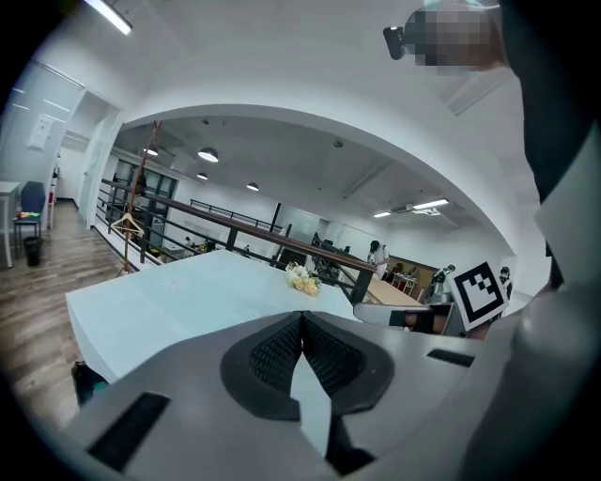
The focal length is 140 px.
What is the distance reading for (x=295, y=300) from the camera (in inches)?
26.98

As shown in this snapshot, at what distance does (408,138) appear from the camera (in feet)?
3.302

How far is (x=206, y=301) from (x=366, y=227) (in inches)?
251.89

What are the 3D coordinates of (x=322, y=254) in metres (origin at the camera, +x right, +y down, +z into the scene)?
(0.192, 0.096, 1.161)

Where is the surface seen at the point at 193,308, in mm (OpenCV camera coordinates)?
(-338, 213, 373)

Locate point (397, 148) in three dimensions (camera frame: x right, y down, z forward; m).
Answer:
(0.926, -0.883, 1.039)

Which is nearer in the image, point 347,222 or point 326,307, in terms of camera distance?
point 326,307

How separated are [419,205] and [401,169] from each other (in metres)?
1.114

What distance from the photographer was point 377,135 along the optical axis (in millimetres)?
1013

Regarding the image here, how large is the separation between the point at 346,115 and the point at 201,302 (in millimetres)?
1695

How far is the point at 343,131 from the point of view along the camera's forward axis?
112.7 cm

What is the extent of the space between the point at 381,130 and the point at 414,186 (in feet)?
10.954

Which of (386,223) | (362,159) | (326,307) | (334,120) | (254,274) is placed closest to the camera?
(326,307)

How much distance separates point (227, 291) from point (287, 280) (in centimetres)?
38.0

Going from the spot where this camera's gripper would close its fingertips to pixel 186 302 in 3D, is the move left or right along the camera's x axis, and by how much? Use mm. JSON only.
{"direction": "left", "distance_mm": 382}

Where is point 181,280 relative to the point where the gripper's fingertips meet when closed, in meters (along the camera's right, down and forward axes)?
(-0.488, 0.102, 0.366)

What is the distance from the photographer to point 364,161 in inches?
132.00

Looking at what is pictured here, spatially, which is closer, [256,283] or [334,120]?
[256,283]

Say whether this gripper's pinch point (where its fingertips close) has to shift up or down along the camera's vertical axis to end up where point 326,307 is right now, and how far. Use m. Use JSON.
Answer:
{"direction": "down", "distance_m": 0.289}

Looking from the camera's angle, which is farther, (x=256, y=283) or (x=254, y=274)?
(x=254, y=274)

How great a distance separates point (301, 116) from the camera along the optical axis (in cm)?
109.0

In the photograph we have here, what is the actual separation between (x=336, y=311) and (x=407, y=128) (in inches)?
70.64

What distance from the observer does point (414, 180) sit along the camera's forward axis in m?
2.984

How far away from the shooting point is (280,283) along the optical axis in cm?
82.5

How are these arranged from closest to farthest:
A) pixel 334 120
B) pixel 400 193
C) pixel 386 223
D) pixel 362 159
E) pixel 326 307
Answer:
pixel 326 307
pixel 334 120
pixel 362 159
pixel 400 193
pixel 386 223

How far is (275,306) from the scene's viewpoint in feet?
1.876

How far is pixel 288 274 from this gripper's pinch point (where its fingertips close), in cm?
77.6
